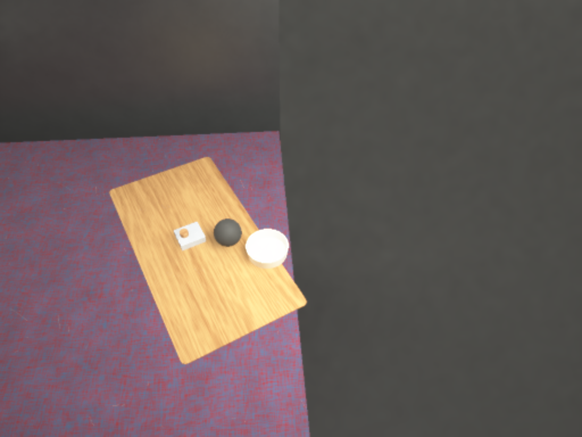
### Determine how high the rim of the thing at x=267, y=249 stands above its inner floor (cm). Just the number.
2.4

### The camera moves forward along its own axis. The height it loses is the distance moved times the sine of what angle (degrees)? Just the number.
49

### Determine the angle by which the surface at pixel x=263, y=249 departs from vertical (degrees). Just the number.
90

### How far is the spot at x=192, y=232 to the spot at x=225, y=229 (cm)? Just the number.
10.0

